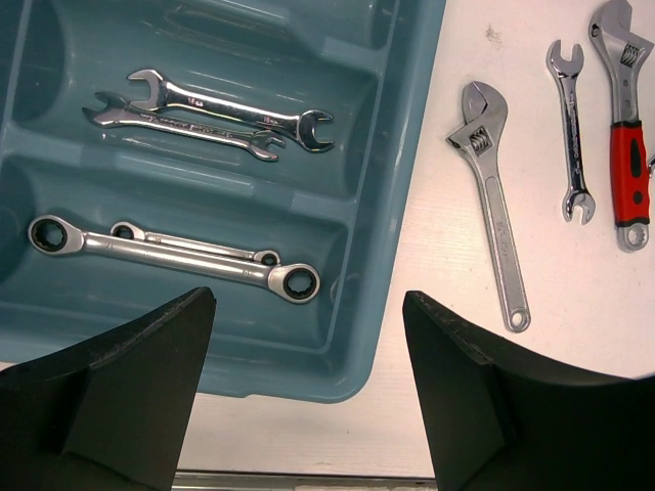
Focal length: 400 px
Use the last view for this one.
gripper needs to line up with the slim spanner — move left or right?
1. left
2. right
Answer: 2
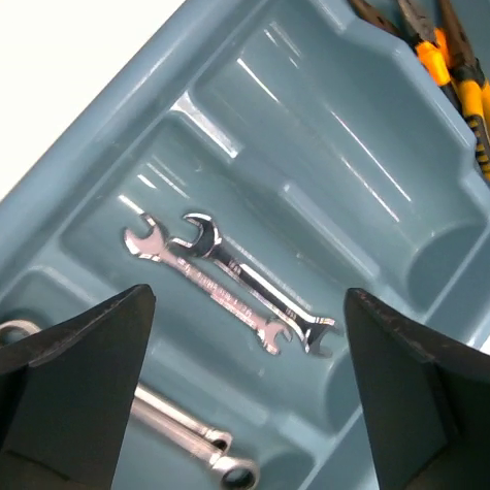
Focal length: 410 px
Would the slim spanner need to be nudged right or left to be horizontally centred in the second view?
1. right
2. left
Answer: 1
